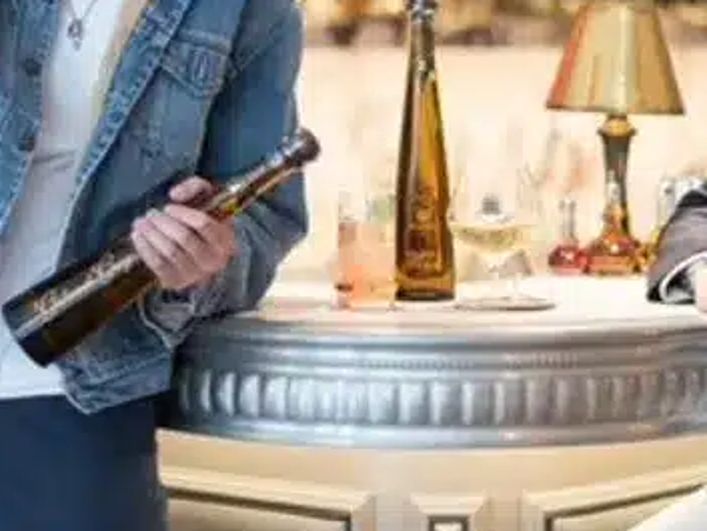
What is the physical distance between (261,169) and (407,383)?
0.38 meters

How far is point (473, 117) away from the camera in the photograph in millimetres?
5880

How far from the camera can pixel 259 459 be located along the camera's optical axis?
10.0ft

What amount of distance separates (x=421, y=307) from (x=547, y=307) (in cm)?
14

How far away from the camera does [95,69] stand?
2558 mm

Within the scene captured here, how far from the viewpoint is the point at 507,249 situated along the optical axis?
3.12 meters

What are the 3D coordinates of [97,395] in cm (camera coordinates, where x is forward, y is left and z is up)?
(256, 25, -12)

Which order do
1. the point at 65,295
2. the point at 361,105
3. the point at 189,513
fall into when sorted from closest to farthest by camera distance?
the point at 65,295
the point at 189,513
the point at 361,105

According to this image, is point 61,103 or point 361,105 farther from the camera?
point 361,105

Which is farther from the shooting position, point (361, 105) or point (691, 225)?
point (361, 105)

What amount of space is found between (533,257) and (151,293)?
227cm

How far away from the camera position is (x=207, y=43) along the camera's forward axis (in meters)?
2.58

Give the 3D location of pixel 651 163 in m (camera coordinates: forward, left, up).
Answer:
(6.30, -0.71, 0.24)

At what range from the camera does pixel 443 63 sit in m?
5.75

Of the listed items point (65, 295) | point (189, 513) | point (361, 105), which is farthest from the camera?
point (361, 105)

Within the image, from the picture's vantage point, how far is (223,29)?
2.60 m

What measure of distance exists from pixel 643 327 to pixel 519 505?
0.29 m

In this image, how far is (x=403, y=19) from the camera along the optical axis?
553cm

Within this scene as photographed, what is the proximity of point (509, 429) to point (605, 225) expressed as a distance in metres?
0.93

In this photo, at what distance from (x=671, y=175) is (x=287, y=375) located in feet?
11.6

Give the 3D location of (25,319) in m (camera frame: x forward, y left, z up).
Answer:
(2.48, 0.30, -0.05)

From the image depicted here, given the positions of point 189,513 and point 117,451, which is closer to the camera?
point 117,451

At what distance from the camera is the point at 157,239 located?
2.45 m
